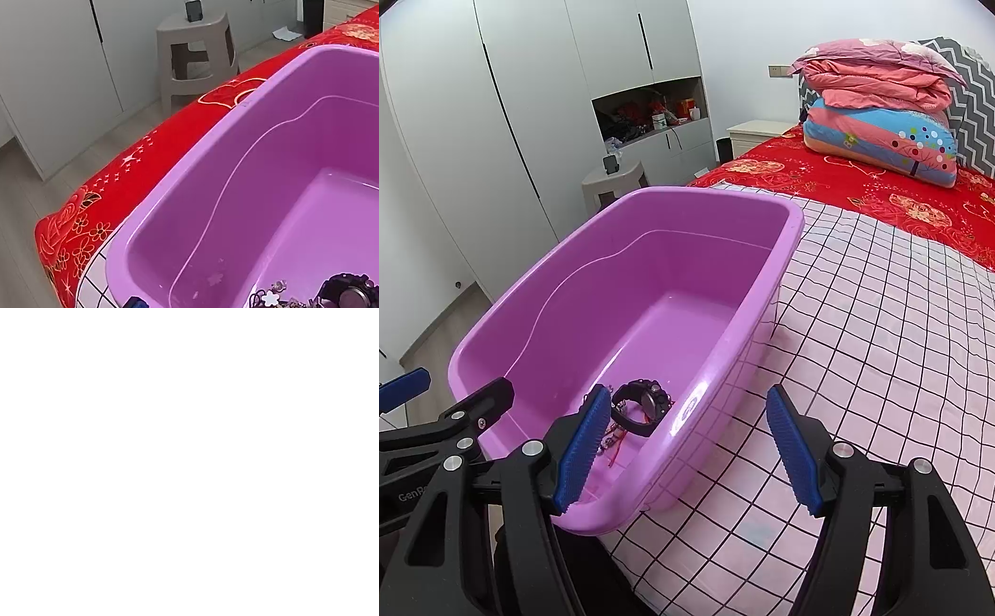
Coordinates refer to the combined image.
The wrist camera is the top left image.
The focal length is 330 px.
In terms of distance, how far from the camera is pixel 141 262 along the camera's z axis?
0.651ft

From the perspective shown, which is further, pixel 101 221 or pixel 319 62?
pixel 101 221

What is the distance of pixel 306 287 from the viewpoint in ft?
1.035

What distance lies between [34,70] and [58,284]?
109.7cm

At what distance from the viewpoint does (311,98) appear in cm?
36.0

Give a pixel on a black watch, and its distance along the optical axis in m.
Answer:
[349,305], 0.262 m

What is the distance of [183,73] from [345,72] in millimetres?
1280

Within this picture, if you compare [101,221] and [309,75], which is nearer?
[309,75]

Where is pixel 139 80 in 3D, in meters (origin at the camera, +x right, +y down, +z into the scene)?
(-0.273, -0.382, 1.664)

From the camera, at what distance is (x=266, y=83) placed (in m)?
0.299

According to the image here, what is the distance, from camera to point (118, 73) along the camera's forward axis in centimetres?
156.9

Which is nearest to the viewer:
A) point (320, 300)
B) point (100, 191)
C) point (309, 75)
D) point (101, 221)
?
point (320, 300)

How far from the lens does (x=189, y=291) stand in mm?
250

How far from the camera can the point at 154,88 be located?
1743mm

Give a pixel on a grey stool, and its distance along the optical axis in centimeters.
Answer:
(196,56), 159.9 centimeters

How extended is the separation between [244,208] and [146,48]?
146.0 centimetres

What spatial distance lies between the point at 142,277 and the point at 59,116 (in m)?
1.408

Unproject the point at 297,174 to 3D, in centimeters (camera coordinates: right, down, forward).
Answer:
(13.2, 2.3, 38.3)

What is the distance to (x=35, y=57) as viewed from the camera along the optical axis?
1.259m
